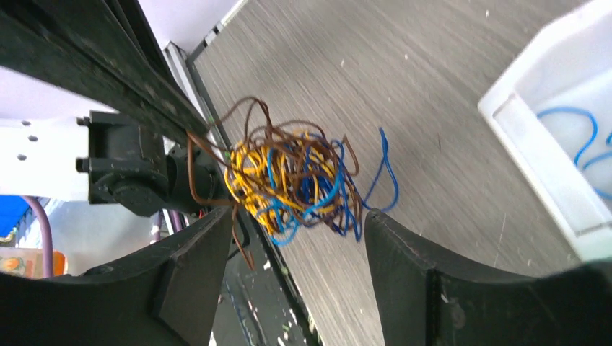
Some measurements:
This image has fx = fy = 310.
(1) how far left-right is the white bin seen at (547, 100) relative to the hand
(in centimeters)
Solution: 18.4 centimetres to the right
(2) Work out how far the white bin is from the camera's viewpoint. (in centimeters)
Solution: 22.7 centimetres
